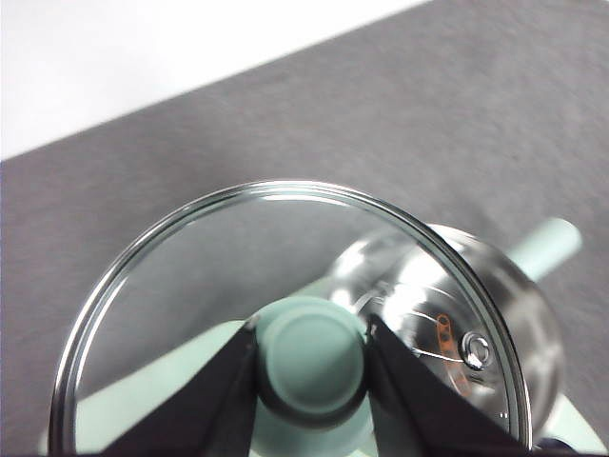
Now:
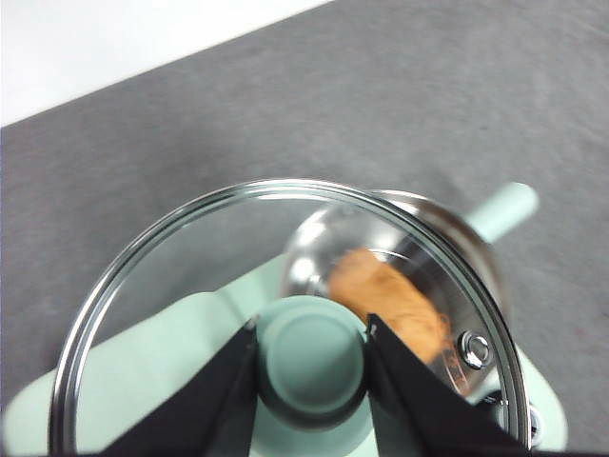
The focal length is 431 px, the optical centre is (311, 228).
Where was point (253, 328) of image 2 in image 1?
on the gripper
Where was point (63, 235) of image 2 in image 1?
[90, 258]
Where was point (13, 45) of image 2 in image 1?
[49, 67]
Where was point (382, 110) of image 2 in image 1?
[411, 138]
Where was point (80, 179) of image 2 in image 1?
[109, 201]
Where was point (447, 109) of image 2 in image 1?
[477, 137]
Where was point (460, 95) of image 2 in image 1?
[490, 124]
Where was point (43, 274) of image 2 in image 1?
[69, 298]
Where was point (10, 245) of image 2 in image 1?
[37, 266]
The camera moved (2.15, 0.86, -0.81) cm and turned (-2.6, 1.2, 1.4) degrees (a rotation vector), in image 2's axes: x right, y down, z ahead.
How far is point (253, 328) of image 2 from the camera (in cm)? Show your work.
Same point in image 1: it moves with the camera, so can't triangulate
Depth by eye ≈ 11.3 cm
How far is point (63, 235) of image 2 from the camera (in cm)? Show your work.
Same point in image 1: (90, 258)
Lens distortion: small
With the camera's turn undone = (90, 258) rotated by (2.6, -1.2, -1.4) degrees = (80, 244)
Shift in x = 80 − 63 = 17 px
Pixels from centre = 80 − 311 = -231 px
Depth = (focal length × move right − pixels from centre × move ahead) / shift = (431 × 2.15 − (-231) × (-0.81)) / 17 = (926.65 − 187.11) / 17 = 739.54 / 17 = 43.5 cm
